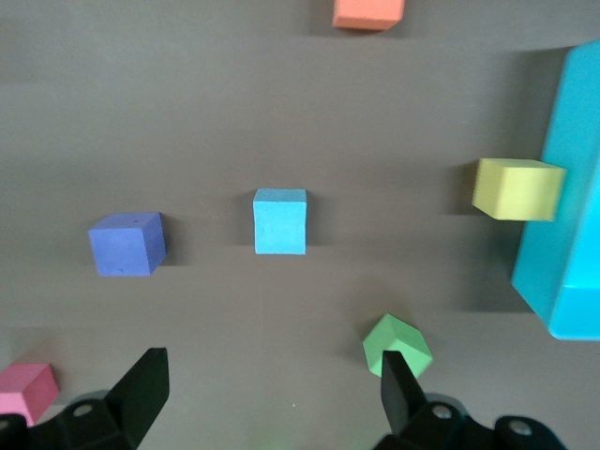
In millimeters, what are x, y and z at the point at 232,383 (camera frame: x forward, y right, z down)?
(559, -107, 244)

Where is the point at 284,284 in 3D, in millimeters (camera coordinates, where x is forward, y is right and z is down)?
(499, -25, 80)

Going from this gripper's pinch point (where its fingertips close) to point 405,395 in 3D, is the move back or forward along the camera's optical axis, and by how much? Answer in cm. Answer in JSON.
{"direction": "back", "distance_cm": 4.9}

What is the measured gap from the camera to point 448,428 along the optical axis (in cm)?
9.7

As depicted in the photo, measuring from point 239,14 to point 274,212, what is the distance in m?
0.216

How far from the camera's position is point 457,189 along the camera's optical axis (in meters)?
0.454

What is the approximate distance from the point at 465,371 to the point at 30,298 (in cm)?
64.6

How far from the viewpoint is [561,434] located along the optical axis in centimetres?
59.4

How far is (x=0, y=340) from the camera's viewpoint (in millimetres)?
531

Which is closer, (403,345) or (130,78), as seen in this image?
(130,78)

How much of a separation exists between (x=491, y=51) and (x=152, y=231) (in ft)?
1.450

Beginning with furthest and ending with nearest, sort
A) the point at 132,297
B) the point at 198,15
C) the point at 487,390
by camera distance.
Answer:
the point at 487,390
the point at 132,297
the point at 198,15

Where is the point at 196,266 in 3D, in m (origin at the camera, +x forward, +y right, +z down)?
(0.490, -0.143, 0.054)

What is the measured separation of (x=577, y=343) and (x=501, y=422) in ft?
1.880

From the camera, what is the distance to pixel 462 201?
0.459 metres

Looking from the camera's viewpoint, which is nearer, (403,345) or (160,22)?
(160,22)

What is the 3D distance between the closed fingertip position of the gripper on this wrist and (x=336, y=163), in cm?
31.5

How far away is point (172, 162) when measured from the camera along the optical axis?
1.450ft

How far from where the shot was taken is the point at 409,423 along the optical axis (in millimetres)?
102

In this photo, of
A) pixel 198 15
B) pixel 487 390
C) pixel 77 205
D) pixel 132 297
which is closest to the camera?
pixel 198 15

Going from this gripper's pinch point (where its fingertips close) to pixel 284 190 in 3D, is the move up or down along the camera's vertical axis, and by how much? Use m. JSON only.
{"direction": "up", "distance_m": 0.104}

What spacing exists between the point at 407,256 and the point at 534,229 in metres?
0.157

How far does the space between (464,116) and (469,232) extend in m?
0.149

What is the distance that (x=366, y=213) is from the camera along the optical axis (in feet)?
1.523

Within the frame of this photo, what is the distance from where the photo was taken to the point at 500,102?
41.8 cm

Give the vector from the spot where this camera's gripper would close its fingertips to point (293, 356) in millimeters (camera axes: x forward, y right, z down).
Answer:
(377, -2, 135)

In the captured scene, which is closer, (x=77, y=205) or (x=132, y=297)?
(x=77, y=205)
